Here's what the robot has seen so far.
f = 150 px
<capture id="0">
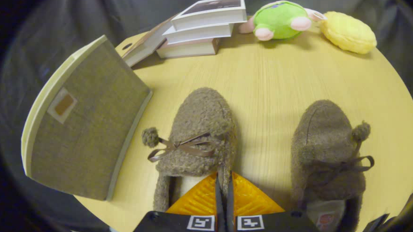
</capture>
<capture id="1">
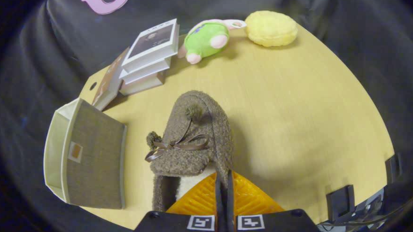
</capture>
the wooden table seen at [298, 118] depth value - 0.27 m.
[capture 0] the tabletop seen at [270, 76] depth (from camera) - 0.25 m.
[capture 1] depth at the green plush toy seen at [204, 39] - 0.37 m.
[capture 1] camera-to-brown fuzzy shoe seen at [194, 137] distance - 0.16 m.
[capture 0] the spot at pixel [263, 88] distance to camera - 0.24 m.
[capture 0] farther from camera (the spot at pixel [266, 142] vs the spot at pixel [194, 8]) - The spot at pixel [194, 8].
